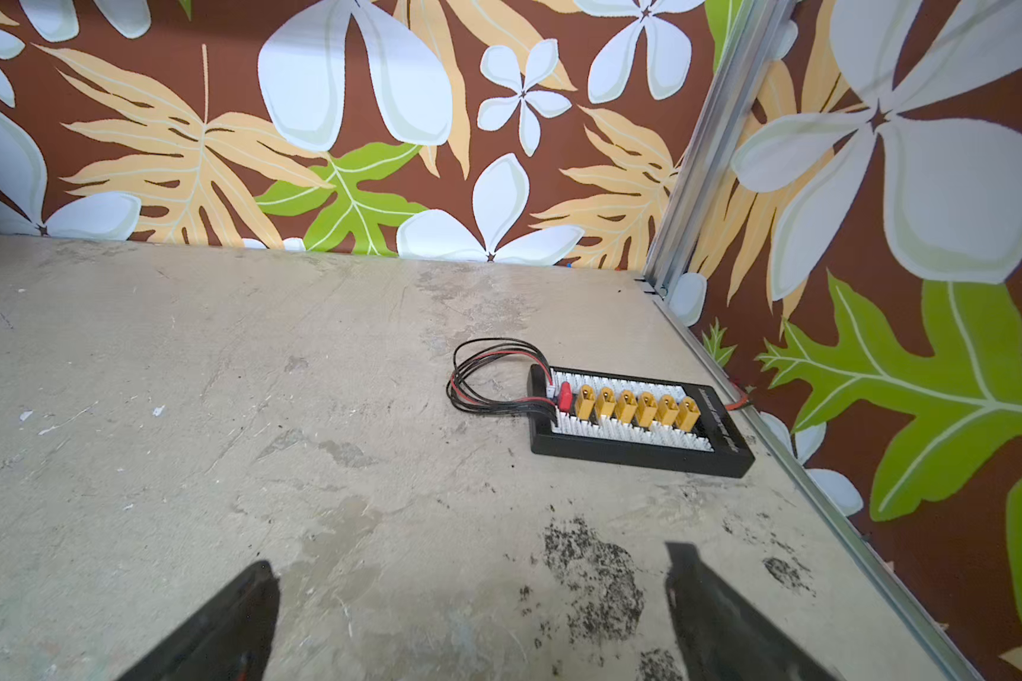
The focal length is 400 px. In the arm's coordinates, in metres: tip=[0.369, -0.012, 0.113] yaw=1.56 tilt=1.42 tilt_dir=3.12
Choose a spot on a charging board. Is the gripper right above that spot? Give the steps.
Charging board: at (638, 418)
Going straight down, the gripper lands: below the picture
Error right in the picture ≈ 0.120 m
Error up in the picture ≈ 0.152 m
Picture right, in the arm's axes = (cos(yaw), sin(yaw)) = (cos(1.56), sin(1.56)) = (0.011, 1.000)
Picture up, in the arm's axes = (-sin(yaw), cos(yaw)) = (-1.000, 0.011)
Move = error right × picture right + error up × picture up = 0.120 × (0.011, 1.000) + 0.152 × (-1.000, 0.011) = (-0.151, 0.122) m
New position = tip + move = (0.369, -0.012) + (-0.151, 0.122) = (0.218, 0.110) m
Distance to move = √((-0.151)² + 0.122²) = 0.194 m
Lined up (within 0.02 m)? 0.194 ≥ 0.02, so no
